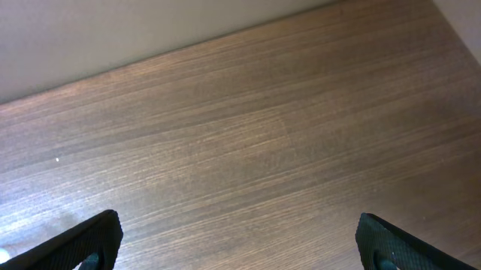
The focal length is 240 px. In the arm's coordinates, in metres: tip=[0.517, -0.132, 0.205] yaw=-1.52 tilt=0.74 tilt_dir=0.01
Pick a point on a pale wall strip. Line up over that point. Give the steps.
Pale wall strip: at (113, 30)
Where the gripper would land: (232, 215)
Error right in the image ≈ -0.154 m
Error up in the image ≈ 0.220 m
Image right, in the arm's axes = (cos(yaw), sin(yaw)) = (cos(-1.52), sin(-1.52)) = (0.051, -0.999)
Image up, in the arm's axes = (-sin(yaw), cos(yaw)) = (0.999, 0.051)
Move = error right × image right + error up × image up = -0.154 × (0.051, -0.999) + 0.220 × (0.999, 0.051) = (0.212, 0.165) m
New position = tip + move = (0.517, -0.132) + (0.212, 0.165) = (0.729, 0.033) m
Distance to move = √(0.212² + 0.165²) = 0.269 m
Lined up before the move (within 0.02 m)? 0.269 ≥ 0.02, so no
